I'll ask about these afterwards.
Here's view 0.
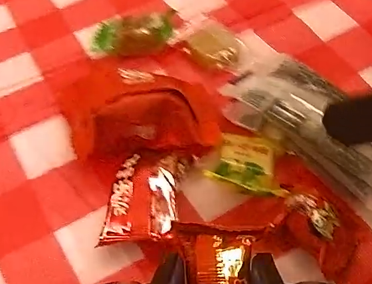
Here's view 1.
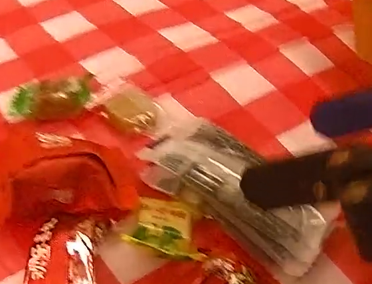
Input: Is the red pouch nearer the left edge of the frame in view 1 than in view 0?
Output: yes
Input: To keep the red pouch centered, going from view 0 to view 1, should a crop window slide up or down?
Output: down
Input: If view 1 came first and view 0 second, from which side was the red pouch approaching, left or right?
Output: left
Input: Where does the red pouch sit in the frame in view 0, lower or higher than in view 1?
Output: higher
